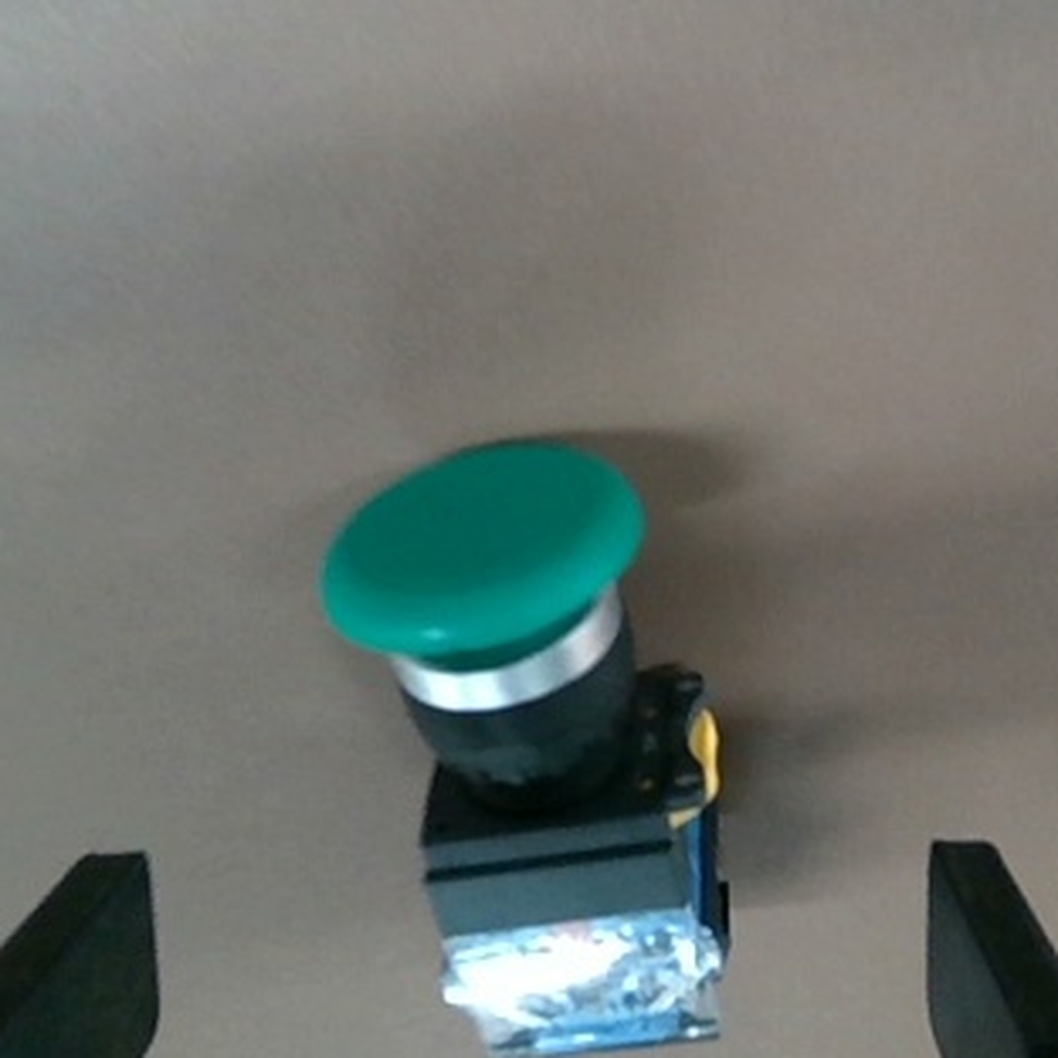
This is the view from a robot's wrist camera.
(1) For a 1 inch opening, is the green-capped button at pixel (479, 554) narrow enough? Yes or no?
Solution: no
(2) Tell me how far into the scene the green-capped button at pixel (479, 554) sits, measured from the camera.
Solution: 5.8 inches
